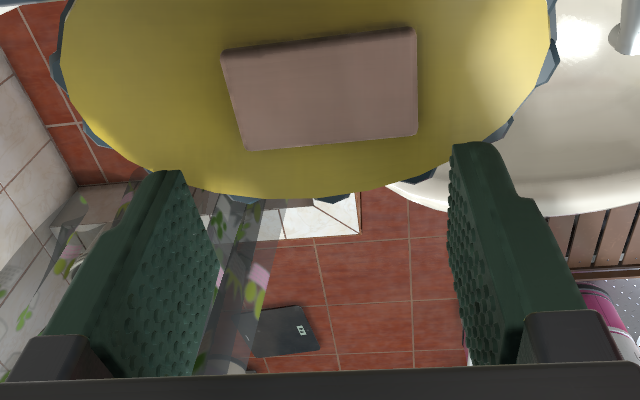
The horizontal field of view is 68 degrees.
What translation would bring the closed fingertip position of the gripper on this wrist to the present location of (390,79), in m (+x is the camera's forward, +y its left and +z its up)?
(-0.009, -0.017, 0.034)

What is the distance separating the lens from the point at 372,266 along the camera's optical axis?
172.7cm

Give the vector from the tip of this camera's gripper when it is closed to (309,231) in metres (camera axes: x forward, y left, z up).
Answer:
(1.167, 0.029, -0.082)

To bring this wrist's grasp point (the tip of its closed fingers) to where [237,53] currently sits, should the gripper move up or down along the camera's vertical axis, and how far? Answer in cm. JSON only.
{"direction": "up", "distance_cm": 4.0}

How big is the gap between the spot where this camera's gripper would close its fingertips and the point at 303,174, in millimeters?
21

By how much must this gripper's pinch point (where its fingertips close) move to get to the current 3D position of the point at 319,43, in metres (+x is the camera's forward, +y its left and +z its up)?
(-0.013, 0.001, 0.042)

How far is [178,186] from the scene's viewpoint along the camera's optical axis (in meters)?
0.121

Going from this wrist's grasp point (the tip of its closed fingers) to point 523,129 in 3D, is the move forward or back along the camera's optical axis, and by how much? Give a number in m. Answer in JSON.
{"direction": "forward", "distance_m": 0.419}

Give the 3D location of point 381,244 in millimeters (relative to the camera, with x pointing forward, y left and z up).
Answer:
(1657, -213, -154)

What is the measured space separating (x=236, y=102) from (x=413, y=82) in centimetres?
4.7

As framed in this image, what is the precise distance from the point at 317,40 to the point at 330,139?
2.8 cm

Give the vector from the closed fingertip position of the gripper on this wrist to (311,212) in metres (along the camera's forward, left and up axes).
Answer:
(1.125, 0.023, -0.030)

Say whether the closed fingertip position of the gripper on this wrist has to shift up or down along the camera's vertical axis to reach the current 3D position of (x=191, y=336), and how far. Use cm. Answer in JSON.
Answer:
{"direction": "down", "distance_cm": 3.2}

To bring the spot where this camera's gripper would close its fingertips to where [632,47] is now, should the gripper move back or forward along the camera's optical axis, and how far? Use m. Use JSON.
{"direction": "forward", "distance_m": 0.227}

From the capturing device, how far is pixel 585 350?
0.068 meters

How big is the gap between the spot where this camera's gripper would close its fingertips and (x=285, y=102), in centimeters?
3.1

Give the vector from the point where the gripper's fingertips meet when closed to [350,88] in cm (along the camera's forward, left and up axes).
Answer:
(-0.7, -0.7, 3.2)

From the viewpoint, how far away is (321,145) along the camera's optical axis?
0.463ft

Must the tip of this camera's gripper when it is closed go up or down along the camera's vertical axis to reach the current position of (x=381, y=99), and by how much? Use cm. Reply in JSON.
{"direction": "up", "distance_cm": 3.0}

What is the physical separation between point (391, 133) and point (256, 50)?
0.042 m
